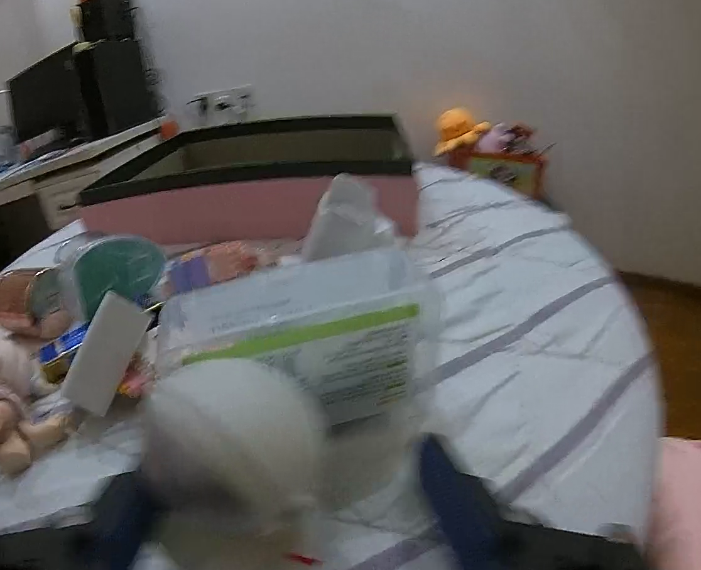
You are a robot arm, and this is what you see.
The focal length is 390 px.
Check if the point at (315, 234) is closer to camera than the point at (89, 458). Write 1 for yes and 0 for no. 0
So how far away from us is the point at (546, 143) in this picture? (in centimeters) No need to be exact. about 132 cm
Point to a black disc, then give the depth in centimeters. not visible
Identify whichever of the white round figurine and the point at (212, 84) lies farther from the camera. the point at (212, 84)
